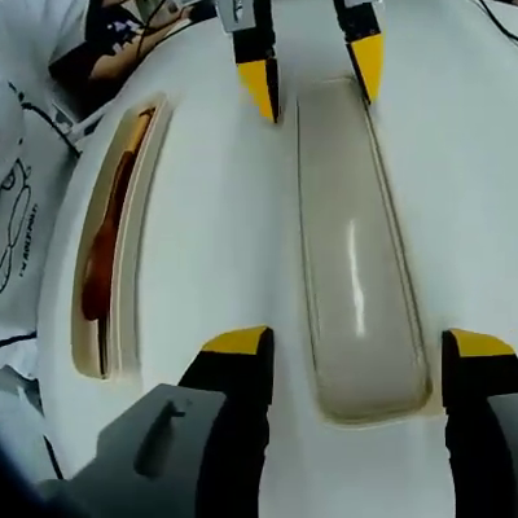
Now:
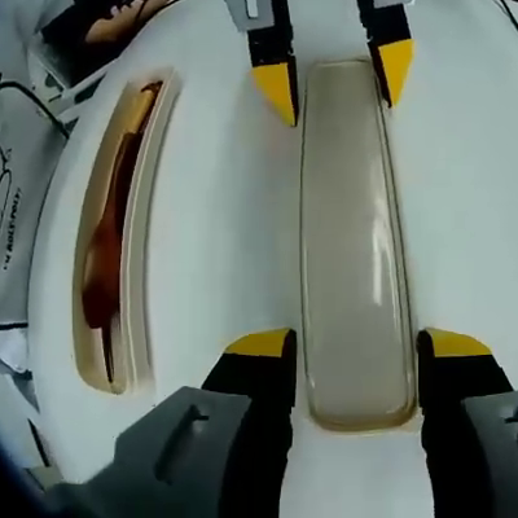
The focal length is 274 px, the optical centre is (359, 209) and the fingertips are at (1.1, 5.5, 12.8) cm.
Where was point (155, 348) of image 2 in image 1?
[144, 338]
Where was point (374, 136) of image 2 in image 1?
[364, 141]
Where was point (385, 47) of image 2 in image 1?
[357, 43]
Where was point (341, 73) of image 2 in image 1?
[331, 88]
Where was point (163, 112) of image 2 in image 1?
[158, 132]
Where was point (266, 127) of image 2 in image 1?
[259, 139]
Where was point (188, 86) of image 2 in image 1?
[181, 108]
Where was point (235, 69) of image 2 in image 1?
[229, 92]
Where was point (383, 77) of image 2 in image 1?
[360, 74]
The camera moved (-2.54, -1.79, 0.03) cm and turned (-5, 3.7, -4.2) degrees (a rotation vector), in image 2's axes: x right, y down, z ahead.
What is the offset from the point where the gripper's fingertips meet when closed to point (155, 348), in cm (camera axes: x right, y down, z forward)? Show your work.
Same point in image 1: (144, 338)
Lens distortion: large, but it mostly cancels out here
Without the rotation = (144, 338) rotated by (5, -3.7, 4.2) degrees = (114, 299)
Shift in y = 299 - 348 = -49 px
Pixels from centre = 299 - 209 = 90 px
Depth = (focal length * move down - pixels from centre * move ahead) / shift = (274 * (-1.79) - 90 * 0.03) / (-49) = (-490.46 - 2.7) / (-49) = -493.16 / (-49) = 10.1 cm
Right of the camera ≈ -10.8 cm
Down from the camera ≈ 7.4 cm
Offset = (right, down, depth) - fingertips = (-10.8, 7.4, 10.1) - (1.1, 5.5, 12.8) = (-11.9, 1.9, -2.7) cm
Between the fingers? no
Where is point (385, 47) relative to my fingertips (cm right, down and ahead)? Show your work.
Same point in image 1: (357, 43)
Lens distortion: too large to triangulate
Estimated depth ≈ 13.3 cm
Right of the camera ≈ 1.4 cm
Down from the camera ≈ -9.0 cm
Offset = (right, down, depth) - fingertips = (1.4, -9.0, 13.3) - (1.1, 5.5, 12.8) = (0.3, -14.5, 0.5) cm
Between the fingers? no
